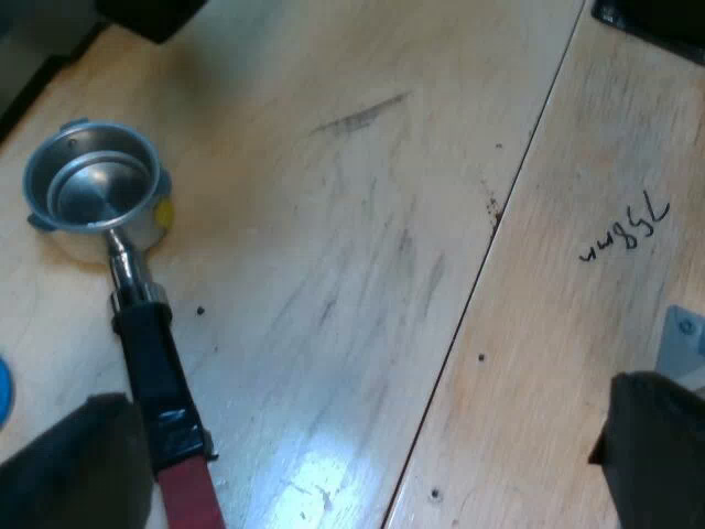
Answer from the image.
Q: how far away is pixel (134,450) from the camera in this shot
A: 0.10 m
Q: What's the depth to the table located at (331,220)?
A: 0.35 m
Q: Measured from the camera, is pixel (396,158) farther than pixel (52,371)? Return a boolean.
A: true
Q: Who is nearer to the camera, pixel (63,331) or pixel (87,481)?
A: pixel (87,481)
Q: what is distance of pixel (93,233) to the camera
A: 0.29 m
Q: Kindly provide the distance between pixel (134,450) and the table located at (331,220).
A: 0.26 m
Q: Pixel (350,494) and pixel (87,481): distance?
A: 0.23 m
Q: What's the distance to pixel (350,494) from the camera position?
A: 0.30 m
